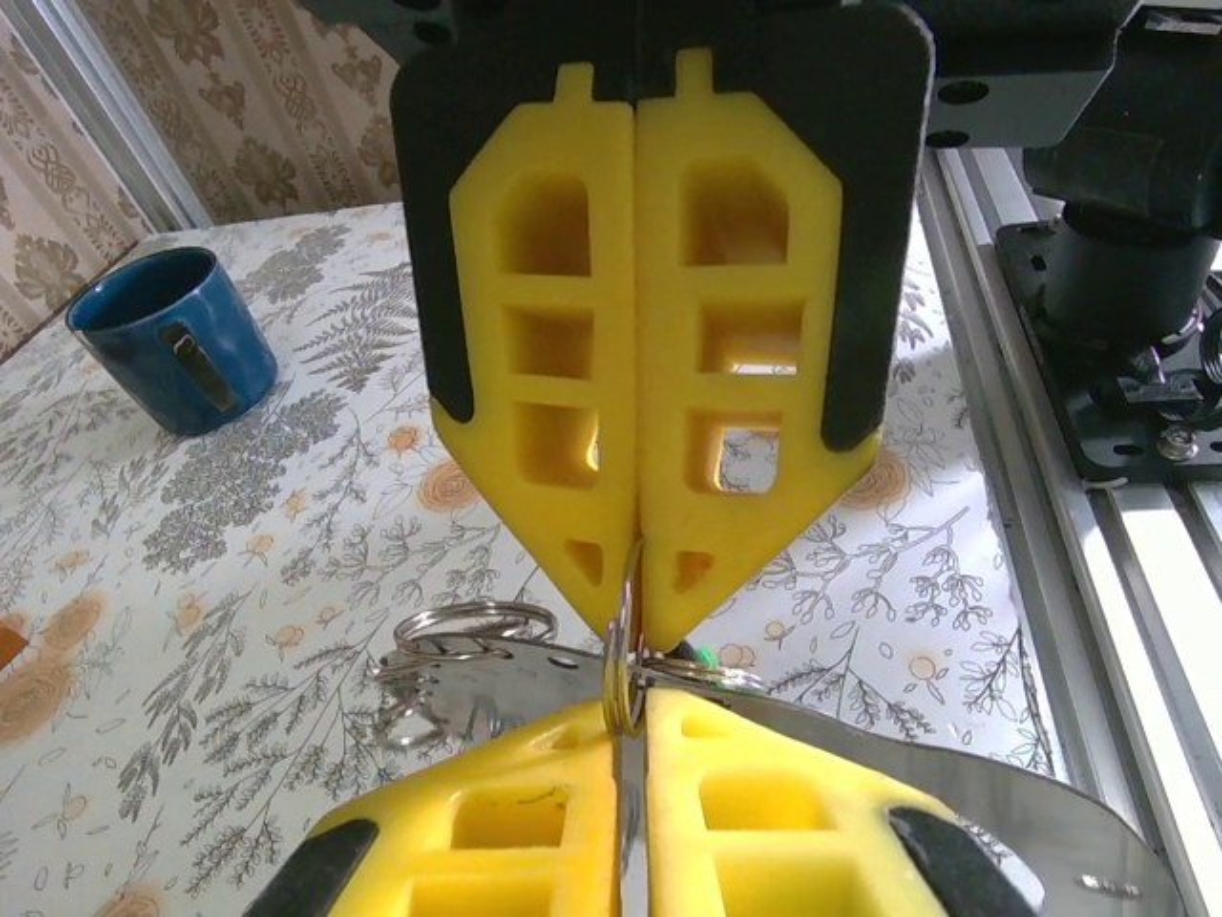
The breadth of the blue mug at x=167, y=323 is about 8.4 cm.
